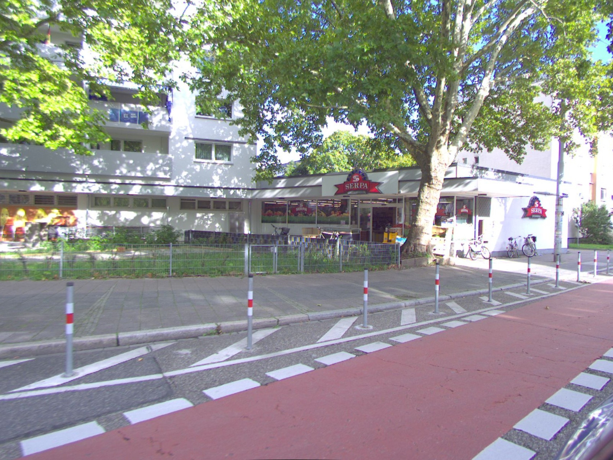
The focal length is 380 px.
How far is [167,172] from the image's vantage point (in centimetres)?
2309

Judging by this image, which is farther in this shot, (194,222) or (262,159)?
(194,222)

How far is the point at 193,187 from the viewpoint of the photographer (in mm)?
22204

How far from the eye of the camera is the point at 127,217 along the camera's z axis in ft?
74.5

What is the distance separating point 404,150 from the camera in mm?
19640

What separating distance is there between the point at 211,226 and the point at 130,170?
5.79 m

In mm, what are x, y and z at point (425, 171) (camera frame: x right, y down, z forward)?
(4520, -2154, 14613)

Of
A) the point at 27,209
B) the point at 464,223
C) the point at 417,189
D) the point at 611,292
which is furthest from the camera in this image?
the point at 27,209

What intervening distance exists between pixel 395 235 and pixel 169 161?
1412cm

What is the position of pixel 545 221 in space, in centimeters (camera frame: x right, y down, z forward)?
(1410, -47, 2287)

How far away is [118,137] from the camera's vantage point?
77.8ft

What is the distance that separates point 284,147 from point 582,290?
44.4 ft

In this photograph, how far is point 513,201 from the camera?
68.3 ft

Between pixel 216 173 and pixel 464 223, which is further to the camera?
pixel 216 173

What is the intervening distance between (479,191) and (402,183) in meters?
3.40

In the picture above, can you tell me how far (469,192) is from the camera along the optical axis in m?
17.9

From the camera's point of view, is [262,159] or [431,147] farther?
[262,159]

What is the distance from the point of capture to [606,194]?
43343mm

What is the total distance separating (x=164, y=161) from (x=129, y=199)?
3124 millimetres

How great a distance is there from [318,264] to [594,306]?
6.84 meters

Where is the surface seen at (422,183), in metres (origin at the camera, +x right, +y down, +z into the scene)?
(4.42, -1.71, 14.65)

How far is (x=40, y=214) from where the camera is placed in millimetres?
21248

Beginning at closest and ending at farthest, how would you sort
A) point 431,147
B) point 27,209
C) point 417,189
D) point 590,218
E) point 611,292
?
point 611,292 < point 431,147 < point 417,189 < point 27,209 < point 590,218
